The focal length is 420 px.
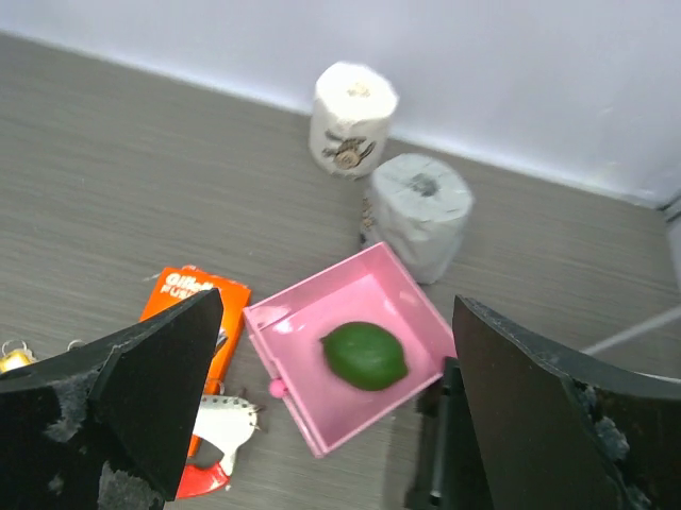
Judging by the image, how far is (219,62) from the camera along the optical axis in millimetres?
623

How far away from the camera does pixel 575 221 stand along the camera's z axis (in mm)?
610

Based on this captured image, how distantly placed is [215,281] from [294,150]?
9.47 inches

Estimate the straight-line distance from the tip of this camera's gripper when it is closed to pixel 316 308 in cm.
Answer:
33.1

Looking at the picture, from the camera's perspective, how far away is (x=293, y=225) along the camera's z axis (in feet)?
1.758

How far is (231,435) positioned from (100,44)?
24.52 inches

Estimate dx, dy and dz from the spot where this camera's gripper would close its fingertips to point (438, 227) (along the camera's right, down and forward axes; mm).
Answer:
(101, -45, 273)

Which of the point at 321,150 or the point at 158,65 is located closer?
the point at 321,150

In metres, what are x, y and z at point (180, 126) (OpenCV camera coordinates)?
(-0.232, -0.184, 0.595)

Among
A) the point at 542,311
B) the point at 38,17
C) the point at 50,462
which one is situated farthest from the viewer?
the point at 38,17

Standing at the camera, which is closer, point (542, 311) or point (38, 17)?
point (542, 311)

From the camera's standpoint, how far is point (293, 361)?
0.442 m

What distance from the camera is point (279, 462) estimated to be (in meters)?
0.395

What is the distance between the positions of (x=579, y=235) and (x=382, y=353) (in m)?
0.382

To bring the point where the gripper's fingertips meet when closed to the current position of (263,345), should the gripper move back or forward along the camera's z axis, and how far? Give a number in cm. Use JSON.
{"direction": "forward", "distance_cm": 22.8}

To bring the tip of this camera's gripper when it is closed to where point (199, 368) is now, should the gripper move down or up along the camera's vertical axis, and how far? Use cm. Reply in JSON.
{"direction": "down", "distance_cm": 1.8}

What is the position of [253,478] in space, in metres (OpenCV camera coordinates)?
(-0.082, 0.209, 0.386)

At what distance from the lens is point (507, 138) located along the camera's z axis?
0.632m

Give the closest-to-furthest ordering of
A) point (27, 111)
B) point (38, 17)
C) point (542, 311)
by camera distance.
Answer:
point (542, 311) < point (27, 111) < point (38, 17)

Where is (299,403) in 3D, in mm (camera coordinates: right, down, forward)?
(-36, 127, 355)

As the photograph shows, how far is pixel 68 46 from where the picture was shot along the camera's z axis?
0.648 m

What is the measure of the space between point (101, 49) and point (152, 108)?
15.2 cm

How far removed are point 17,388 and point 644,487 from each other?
93 mm

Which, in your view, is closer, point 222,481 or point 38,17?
point 222,481

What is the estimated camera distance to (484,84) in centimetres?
56.8

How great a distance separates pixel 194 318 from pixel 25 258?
458mm

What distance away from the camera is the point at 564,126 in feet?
1.957
